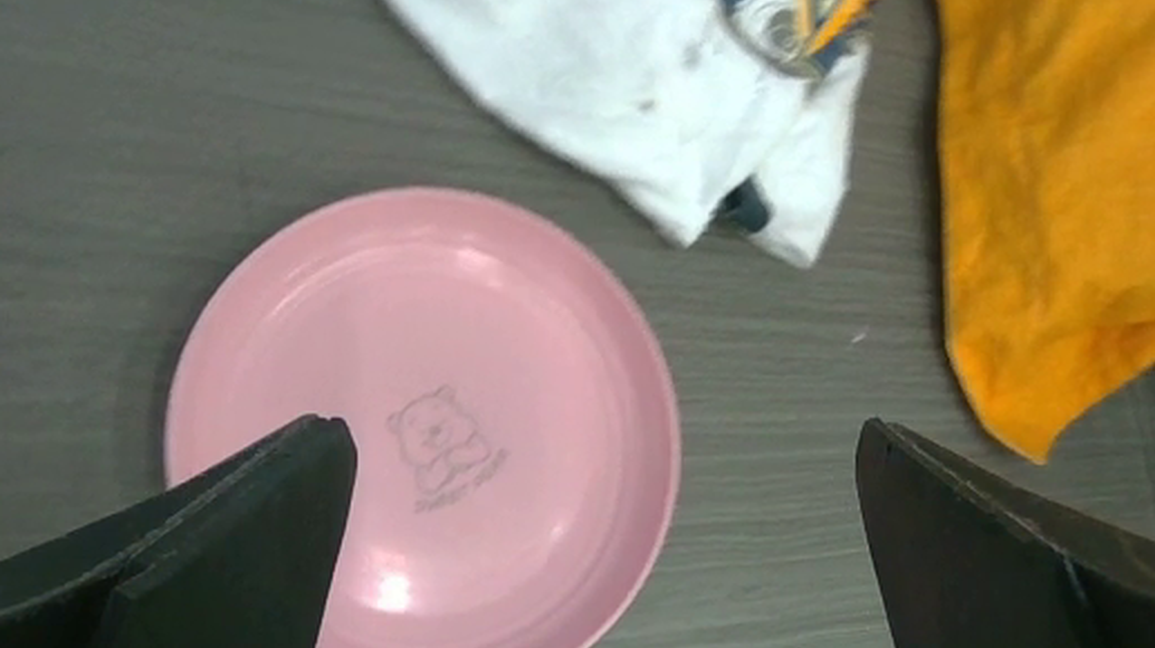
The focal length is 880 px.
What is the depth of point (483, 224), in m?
0.37
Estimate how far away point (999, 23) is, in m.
0.54
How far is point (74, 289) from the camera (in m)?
0.32
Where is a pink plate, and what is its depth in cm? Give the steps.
Pixel: (492, 367)
Opposite edges: (284, 231), (589, 645)
Size in the image = √((589 − 284)² + (645 − 231)²) = 514 px
Actual size ≈ 19.7 cm
Distance from the camera = focal length × actual size ÷ size in the image = 880 × 19.7 ÷ 514 = 33.7 cm
